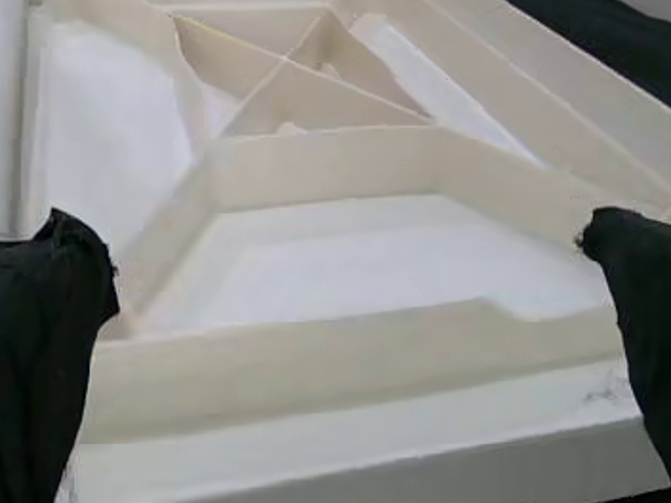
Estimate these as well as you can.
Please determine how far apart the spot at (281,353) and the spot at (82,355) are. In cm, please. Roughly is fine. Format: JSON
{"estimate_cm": 9}
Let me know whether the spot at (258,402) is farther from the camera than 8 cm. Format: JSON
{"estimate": true}
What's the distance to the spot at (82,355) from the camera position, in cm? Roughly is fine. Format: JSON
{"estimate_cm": 9}
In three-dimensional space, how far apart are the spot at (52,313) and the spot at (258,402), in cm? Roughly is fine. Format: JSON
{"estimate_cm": 11}
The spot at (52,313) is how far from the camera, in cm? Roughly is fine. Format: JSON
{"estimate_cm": 8}
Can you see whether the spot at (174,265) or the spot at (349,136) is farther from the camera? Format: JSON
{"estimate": "spot at (349,136)"}
